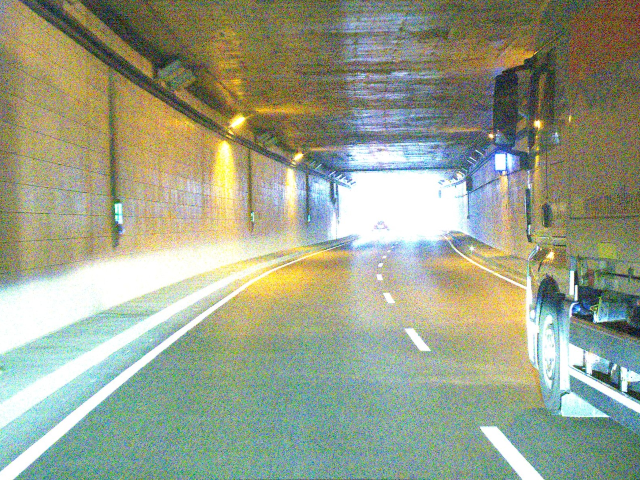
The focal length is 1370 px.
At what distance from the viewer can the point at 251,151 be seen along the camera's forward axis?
142 feet

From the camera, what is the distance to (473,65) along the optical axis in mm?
28796

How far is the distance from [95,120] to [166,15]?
2877 millimetres

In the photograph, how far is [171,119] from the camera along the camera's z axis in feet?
86.7

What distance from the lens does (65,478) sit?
795cm

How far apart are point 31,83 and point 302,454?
7.01 m

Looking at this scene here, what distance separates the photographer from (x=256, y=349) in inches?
617

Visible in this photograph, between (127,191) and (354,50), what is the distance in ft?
21.4

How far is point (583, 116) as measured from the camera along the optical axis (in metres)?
9.44

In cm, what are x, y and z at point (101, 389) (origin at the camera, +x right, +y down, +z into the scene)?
(-191, 130, 1202)

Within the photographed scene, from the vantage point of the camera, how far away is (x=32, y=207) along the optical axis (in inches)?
564

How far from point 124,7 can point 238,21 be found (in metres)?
2.33

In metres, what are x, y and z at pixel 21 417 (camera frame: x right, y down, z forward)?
(-2.18, 1.29, 10.01)

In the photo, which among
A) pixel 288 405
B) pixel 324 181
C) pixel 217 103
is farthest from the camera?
pixel 324 181

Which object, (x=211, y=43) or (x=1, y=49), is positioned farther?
(x=211, y=43)

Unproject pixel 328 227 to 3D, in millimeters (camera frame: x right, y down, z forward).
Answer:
(460, -726, 76062)

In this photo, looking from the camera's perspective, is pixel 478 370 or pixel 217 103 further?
pixel 217 103

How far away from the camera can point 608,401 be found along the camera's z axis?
29.0ft

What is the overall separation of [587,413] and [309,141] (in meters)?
47.8

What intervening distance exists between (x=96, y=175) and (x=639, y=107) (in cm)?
1154

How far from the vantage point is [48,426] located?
9.97m

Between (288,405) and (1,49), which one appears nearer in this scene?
(288,405)

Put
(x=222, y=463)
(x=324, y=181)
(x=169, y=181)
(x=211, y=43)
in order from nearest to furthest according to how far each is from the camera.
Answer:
(x=222, y=463)
(x=211, y=43)
(x=169, y=181)
(x=324, y=181)
